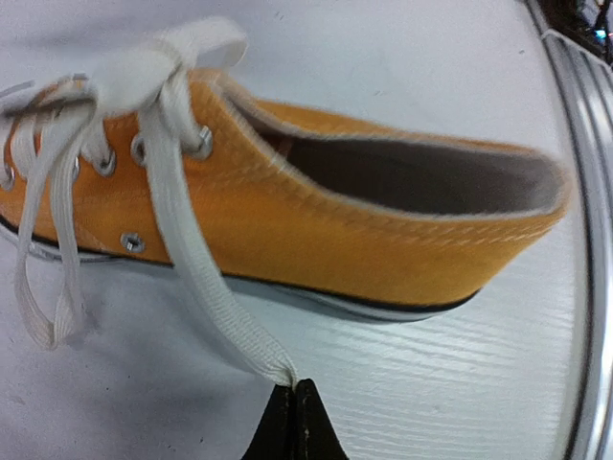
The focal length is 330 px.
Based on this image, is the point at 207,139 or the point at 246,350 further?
the point at 246,350

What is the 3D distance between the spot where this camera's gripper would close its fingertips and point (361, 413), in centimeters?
3.7

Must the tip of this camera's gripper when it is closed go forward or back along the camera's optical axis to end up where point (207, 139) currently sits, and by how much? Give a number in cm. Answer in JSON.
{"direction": "back", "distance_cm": 1.9}

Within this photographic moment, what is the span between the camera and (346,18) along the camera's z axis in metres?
0.187

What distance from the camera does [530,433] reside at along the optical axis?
0.107 m

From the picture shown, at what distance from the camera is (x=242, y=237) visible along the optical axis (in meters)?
0.084

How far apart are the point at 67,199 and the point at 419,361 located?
0.140 m

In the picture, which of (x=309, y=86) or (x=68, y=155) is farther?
(x=309, y=86)

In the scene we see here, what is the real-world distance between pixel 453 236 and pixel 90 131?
4.00 inches

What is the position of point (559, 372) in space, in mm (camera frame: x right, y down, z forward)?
(133, 75, 117)

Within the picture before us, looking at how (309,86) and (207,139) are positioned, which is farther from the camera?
(309,86)

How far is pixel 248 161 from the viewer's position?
77mm

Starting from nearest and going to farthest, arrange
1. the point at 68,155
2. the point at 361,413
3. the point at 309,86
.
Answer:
the point at 68,155 → the point at 361,413 → the point at 309,86

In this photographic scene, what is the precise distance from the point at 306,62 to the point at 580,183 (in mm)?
191

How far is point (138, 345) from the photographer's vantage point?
0.114 m

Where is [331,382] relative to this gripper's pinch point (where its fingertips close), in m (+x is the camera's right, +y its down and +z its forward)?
(0.012, 0.009, 0.021)

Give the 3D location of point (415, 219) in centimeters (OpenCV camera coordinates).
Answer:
(2.7, -0.1, 7.3)

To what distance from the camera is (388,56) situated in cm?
17.6

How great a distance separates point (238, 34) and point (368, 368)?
0.193 meters

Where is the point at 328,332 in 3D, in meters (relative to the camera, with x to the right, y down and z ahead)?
(0.011, 0.042, 0.121)

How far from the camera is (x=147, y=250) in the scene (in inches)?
3.62

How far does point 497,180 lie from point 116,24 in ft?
0.817

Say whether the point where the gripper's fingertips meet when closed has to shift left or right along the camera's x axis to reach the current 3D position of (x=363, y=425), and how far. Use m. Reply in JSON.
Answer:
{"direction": "right", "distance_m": 0.025}

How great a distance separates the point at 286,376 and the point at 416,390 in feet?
0.174

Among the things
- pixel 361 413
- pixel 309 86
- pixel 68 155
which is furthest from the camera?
pixel 309 86

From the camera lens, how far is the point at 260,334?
4.61 inches

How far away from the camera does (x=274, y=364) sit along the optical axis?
4.47 inches
